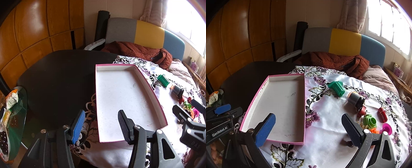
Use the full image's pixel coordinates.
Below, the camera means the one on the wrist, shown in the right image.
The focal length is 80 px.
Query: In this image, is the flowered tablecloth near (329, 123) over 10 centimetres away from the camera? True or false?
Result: true
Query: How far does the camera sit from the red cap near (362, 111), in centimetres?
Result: About 20.9 centimetres.
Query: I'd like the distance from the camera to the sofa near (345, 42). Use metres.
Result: It's roughly 0.733 metres from the lens.
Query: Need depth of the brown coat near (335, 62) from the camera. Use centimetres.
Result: It's about 68.3 centimetres away.
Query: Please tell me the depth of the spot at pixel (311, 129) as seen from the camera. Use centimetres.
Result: Approximately 19.5 centimetres.
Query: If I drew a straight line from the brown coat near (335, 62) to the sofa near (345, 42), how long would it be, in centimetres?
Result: About 34.7 centimetres.
